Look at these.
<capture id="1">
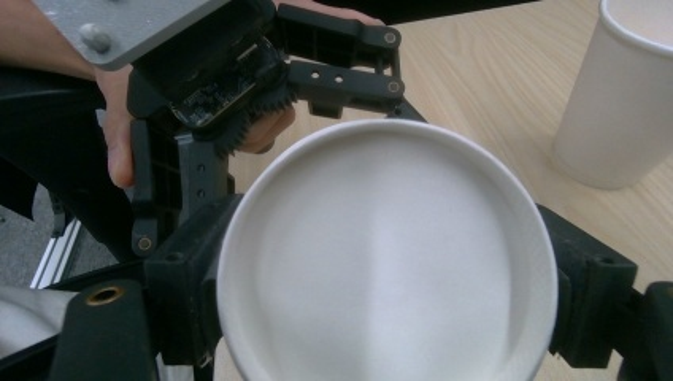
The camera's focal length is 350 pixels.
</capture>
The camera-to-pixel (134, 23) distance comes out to 3 inches.
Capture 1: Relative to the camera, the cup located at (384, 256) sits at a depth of 3 inches.
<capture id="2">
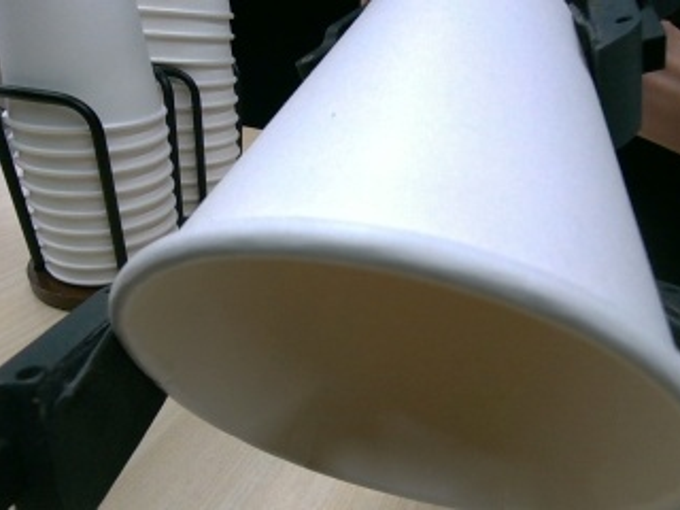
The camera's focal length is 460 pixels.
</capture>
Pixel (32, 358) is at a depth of 3 inches.
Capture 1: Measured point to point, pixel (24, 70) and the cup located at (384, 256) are 13 inches apart.
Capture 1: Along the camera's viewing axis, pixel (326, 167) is 3 inches out.
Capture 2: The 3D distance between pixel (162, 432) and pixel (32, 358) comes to 6 inches.
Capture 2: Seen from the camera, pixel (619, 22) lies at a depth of 4 inches.
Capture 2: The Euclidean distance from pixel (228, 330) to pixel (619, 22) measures 4 inches.
